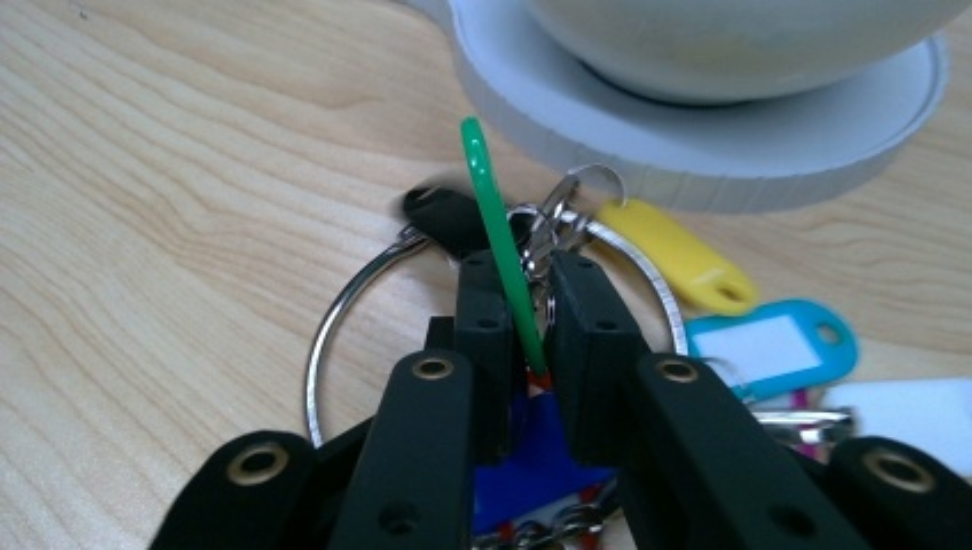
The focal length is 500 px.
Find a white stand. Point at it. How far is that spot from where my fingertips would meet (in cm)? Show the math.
Where the fingertips would meet: pixel (524, 303), depth ≈ 11.2 cm
White stand: pixel (688, 147), depth ≈ 14.2 cm
Ahead = object depth − fingertip depth = 14.2 − 11.2 = 3.0 cm
Right of the fingertips ≈ 5.0 cm
Down from the fingertips ≈ -4.3 cm
Straight-line distance = √(ahead² + right² + down²) = √(3.0² + 5.0² + (-4.3)²) = 7.2 cm
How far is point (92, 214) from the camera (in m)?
0.15
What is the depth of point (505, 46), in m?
0.17
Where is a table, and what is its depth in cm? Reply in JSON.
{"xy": [138, 230], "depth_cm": 14.5}
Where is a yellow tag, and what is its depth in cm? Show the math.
Position in the image: (677, 253)
Edges: (604, 205), (746, 310)
Span in pixels = √((746 − 604)² + (310 − 205)²) = 177 px
Real span ≈ 4.7 cm
Depth = focal length × real span ÷ span in pixels = 500 × 4.7 ÷ 177 = 13.3 cm
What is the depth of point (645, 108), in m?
0.15
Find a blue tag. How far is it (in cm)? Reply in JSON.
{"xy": [769, 338], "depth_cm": 11.9}
